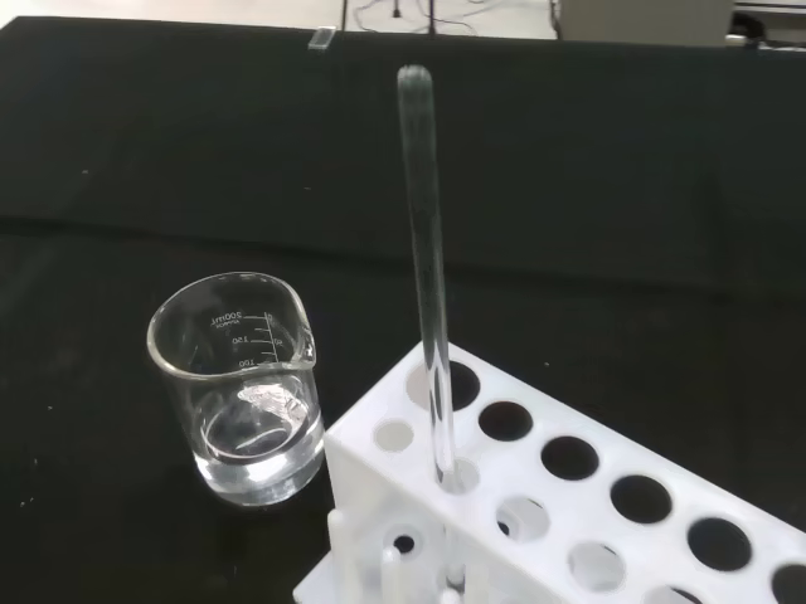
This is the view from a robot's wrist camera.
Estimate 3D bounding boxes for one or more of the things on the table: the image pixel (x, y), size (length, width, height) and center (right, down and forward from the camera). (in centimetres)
glass beaker: [234, 352], [6.5, 6.5, 9.9], [-7.4, 4.5, 36.9] cm

